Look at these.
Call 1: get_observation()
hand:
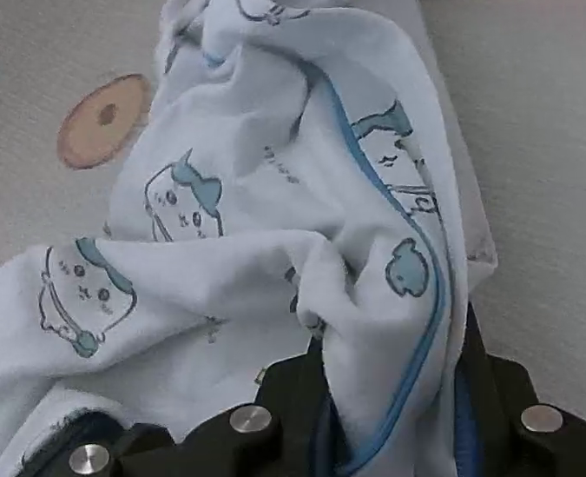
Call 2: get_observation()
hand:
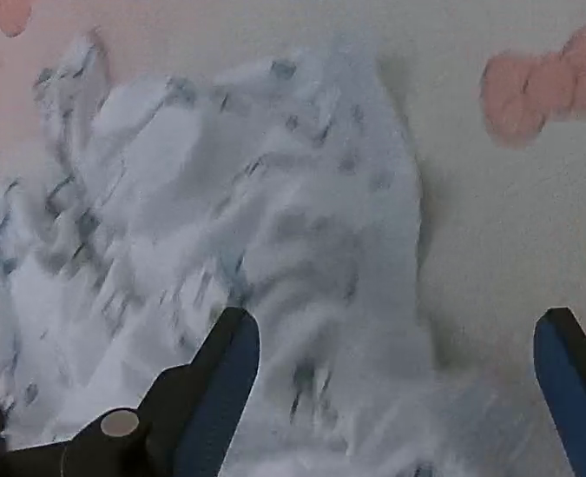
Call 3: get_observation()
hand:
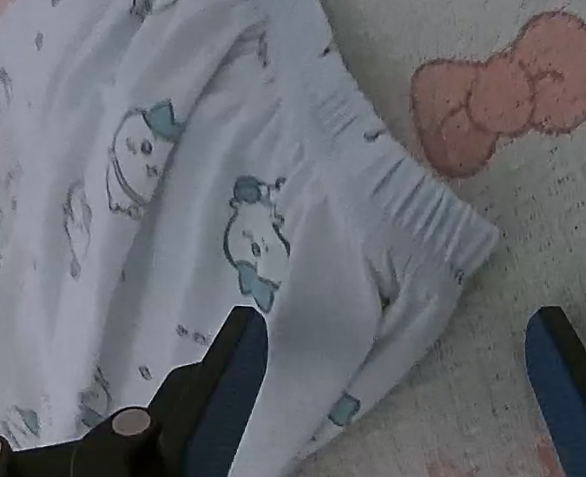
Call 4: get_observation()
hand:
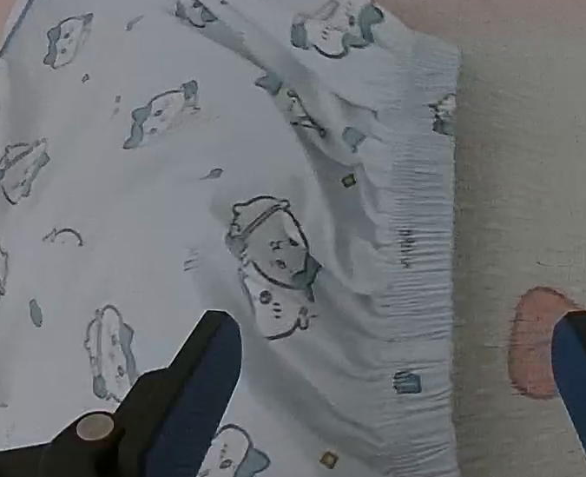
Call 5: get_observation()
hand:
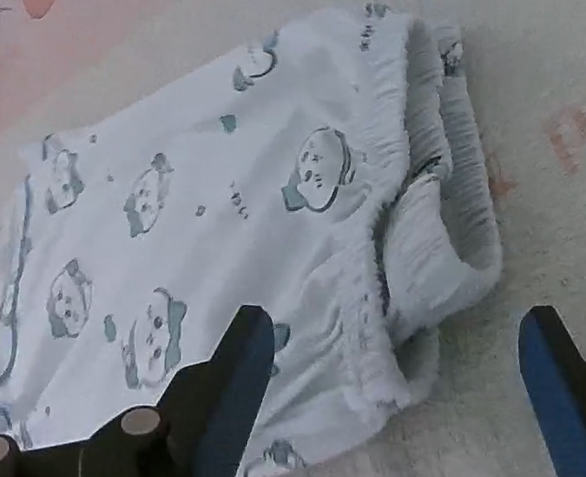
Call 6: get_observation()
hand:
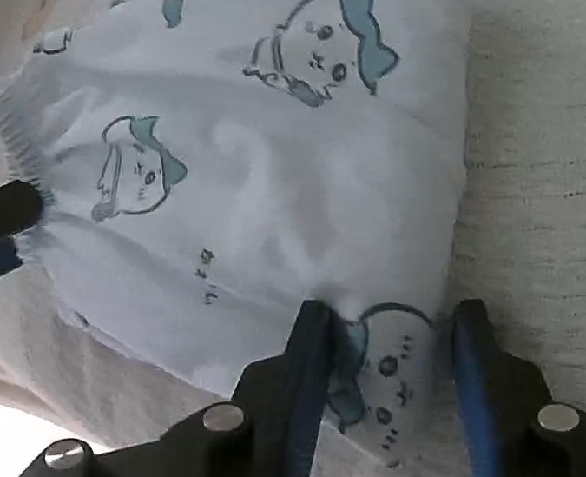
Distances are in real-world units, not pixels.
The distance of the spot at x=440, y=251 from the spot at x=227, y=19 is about 8.8 cm.
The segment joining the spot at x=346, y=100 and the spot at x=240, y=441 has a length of 8.4 cm.
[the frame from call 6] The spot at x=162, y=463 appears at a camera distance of 7.7 cm.
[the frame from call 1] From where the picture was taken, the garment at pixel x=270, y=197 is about 13.3 cm away.
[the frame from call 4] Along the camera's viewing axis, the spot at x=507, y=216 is 17.9 cm out.
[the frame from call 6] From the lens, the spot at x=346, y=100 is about 12.8 cm away.
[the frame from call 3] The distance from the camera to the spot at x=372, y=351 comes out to 12.9 cm.
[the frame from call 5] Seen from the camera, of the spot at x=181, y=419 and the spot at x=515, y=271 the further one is the spot at x=515, y=271.
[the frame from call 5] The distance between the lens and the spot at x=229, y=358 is 10.3 cm.
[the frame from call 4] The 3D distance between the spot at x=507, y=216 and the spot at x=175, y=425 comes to 13.9 cm.
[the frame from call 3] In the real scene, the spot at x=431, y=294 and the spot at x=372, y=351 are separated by 2.1 cm, point to point.
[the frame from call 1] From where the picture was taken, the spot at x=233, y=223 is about 13.5 cm away.
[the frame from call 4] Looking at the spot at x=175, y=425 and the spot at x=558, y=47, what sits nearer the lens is the spot at x=175, y=425.
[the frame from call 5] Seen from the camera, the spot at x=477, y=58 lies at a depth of 16.0 cm.
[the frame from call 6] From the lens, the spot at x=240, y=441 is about 8.3 cm away.
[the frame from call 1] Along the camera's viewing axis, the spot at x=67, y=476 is 7.2 cm out.
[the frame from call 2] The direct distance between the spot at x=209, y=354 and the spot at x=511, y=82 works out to 14.5 cm.
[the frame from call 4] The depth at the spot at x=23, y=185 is 27.7 cm.
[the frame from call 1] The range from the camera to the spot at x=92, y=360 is 13.9 cm.
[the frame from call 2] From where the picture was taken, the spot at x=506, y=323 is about 16.7 cm away.
